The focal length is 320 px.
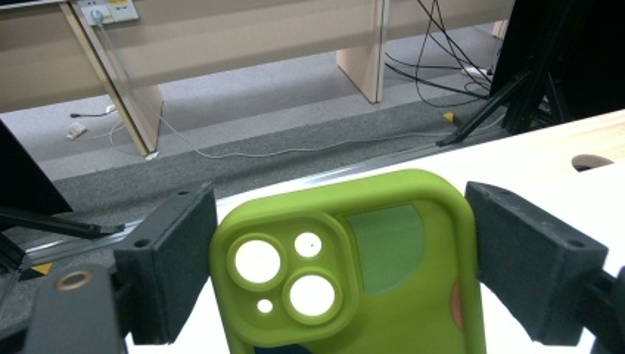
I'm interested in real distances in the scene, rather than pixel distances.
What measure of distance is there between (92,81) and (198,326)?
1.43 meters

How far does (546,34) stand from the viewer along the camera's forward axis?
3.733 ft

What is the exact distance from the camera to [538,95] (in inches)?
50.06

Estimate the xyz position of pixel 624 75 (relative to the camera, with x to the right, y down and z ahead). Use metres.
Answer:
(0.990, -0.322, 1.009)

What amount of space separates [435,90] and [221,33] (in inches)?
45.56

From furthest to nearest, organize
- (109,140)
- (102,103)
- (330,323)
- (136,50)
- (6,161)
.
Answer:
(102,103), (109,140), (136,50), (6,161), (330,323)

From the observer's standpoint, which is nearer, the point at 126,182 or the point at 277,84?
the point at 126,182

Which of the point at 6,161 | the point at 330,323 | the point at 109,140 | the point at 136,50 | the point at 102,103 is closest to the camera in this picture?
the point at 330,323

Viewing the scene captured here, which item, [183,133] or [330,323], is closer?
[330,323]

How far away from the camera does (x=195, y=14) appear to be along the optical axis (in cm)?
128.6

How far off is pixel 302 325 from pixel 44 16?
1546mm

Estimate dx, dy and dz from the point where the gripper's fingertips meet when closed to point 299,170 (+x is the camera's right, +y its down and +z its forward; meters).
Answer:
(-0.062, -0.038, 1.286)

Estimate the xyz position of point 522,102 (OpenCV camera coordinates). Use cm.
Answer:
(87.0, -30.9, 131.0)

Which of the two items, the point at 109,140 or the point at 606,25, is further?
the point at 109,140

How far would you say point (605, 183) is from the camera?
0.33 metres

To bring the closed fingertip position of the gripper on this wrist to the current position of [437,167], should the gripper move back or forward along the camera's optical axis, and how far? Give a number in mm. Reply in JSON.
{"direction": "forward", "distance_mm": 287}

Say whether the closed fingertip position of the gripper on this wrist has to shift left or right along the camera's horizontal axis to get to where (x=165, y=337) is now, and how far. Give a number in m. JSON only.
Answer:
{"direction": "left", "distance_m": 0.042}

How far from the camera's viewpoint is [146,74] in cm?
139.4

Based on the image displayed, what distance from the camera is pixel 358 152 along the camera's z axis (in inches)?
57.17

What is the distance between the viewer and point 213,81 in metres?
2.12

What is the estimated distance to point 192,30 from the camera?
1.32m

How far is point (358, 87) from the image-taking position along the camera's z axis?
1.86 m

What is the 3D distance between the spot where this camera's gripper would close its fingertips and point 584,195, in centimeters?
34.4

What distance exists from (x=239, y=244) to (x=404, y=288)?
1.90 inches

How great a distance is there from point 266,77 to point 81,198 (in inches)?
49.39

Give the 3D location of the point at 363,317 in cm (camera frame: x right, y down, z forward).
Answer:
(1.5, 4.1, 9.2)

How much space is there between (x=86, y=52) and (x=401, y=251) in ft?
5.06
